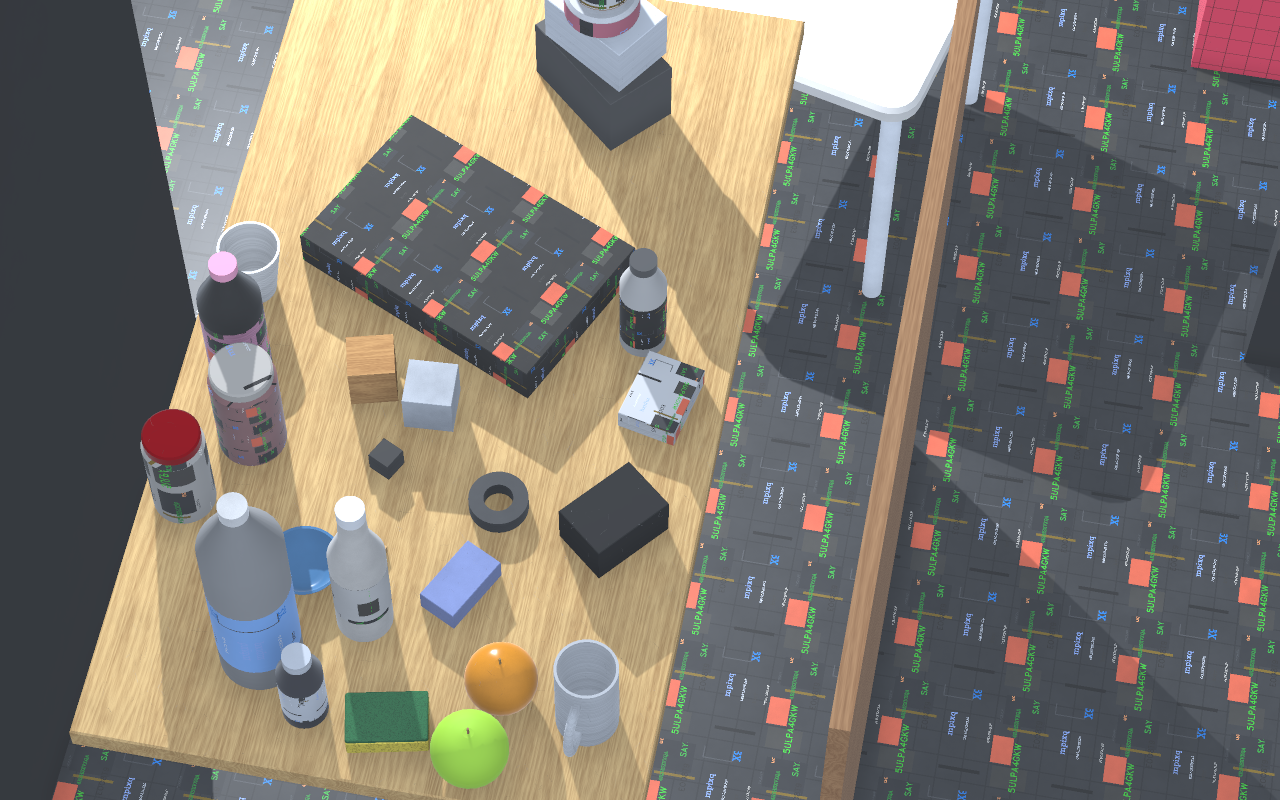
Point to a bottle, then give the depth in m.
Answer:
[642, 304], 3.549 m

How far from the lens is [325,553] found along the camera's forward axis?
3.50m

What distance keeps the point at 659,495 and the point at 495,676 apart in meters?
0.28

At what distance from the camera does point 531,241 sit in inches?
143.98

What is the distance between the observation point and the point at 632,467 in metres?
3.50

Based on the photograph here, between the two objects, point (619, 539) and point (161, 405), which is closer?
point (619, 539)

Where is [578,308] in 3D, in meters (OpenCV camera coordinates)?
(-0.067, -0.100, 3.612)

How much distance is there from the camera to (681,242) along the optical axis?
371.8 centimetres

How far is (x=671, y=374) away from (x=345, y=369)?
14.10 inches

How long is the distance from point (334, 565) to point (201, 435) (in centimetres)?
21.8

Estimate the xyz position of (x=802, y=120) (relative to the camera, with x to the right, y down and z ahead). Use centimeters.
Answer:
(24.3, -41.8, 495.4)

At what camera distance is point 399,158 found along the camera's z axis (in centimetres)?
371.4

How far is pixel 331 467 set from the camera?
3.56m

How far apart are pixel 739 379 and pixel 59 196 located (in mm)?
1158

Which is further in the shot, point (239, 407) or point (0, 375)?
point (0, 375)

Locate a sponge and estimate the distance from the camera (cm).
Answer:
(387, 721), 337.7 cm

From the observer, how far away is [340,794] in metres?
4.38

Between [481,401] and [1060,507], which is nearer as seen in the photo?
[481,401]

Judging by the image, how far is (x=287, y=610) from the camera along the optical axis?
10.917 feet
